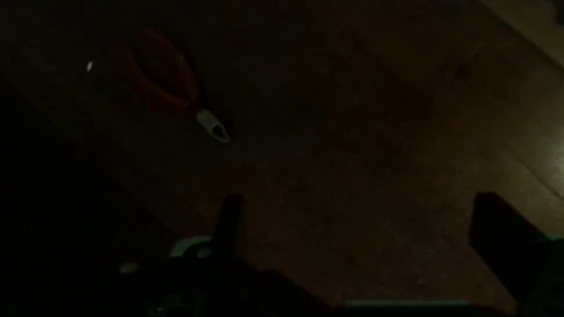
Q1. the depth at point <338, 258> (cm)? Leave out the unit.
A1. 38.8

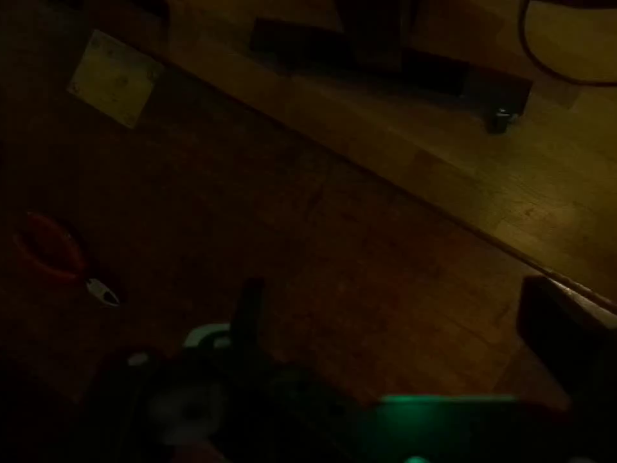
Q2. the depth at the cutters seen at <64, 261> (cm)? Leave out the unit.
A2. 45.7

